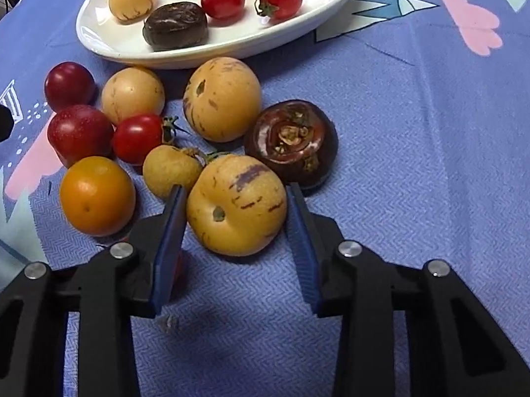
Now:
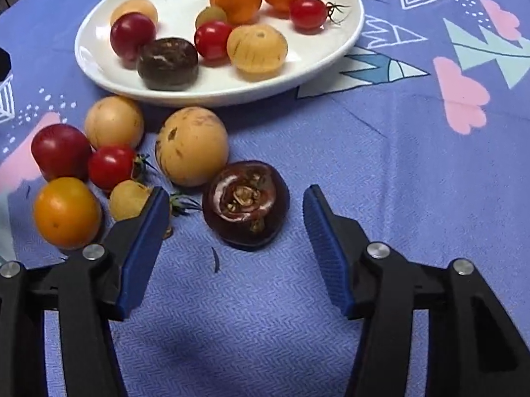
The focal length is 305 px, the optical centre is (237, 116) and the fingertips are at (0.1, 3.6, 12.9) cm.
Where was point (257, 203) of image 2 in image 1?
[306, 140]
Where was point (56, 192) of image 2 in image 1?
[82, 174]
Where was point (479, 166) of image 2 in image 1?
[506, 81]
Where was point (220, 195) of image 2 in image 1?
[265, 139]
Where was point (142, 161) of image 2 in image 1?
[171, 125]
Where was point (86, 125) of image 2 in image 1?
[103, 102]
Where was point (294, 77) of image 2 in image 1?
[312, 16]
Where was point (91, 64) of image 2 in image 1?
[97, 42]
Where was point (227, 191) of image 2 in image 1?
[271, 133]
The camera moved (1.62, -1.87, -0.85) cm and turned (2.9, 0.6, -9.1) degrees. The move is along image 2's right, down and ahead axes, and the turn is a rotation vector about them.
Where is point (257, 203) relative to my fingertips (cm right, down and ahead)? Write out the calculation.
Same point in image 1: (306, 140)
Lens distortion: small
Without the rotation = (306, 140) rotated by (-2.9, -0.6, 9.1) degrees = (297, 166)
Disparity in x = 297 - 257 = 40 px
Pixels from centre = 297 - 237 = 60 px
Depth = (focal length × move right - pixels from centre × move ahead) / disparity = (305 × 1.62 - 60 × (-0.85)) / 40 = (494.1 - (-51)) / 40 = 545.1 / 40 = 13.6 cm
Right of the camera = (x - centre x) × depth / focal length = (257 - 237) × 13.6 / 305 = 0.9 cm
Down from the camera = (y - centre y) × depth / focal length = (203 - 116) × 13.6 / 305 = 3.9 cm
From the fingertips = (right, down, depth) - fingertips = (0.9, 3.9, 13.6) - (0.1, 3.6, 12.9) = (0.8, 0.3, 0.7) cm
If I closed now, would that point be between the fingertips? maybe
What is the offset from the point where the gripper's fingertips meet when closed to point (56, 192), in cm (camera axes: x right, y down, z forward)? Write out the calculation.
Same point in image 1: (82, 174)
Lens distortion: too large to triangulate
Depth ≈ 13.3 cm
Right of the camera ≈ -9.3 cm
Down from the camera ≈ 3.9 cm
From the fingertips = (right, down, depth) - fingertips = (-9.3, 3.9, 13.3) - (0.1, 3.6, 12.9) = (-9.4, 0.3, 0.4) cm
If I closed now, would that point be between the fingertips? no
